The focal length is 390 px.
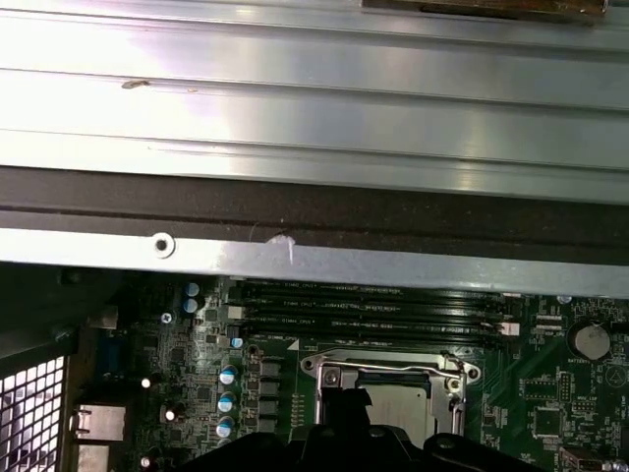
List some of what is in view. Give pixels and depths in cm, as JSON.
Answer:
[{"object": "ribbed metal table", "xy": [314, 108], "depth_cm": 25.4}]

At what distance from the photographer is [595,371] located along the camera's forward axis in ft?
0.734

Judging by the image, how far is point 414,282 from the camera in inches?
2.97

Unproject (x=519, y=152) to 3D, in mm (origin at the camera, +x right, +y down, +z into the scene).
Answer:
(135, -58, 254)

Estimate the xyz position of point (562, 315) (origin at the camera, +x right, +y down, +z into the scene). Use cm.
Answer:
(14.5, 4.3, 22.5)

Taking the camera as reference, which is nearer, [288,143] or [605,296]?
[605,296]

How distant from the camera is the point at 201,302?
0.725 feet

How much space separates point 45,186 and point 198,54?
0.213 m

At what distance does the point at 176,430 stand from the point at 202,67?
223 millimetres

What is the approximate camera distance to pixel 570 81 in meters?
0.257

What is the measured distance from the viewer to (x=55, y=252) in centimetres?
7.5

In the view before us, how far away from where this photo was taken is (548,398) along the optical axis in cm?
22.2

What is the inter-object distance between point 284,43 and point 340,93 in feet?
0.163

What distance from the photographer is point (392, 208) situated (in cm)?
7.4

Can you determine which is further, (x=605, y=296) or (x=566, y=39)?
(x=566, y=39)

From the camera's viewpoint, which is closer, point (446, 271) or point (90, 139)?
point (446, 271)

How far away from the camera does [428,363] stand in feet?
0.721

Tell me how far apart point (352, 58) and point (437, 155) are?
86mm
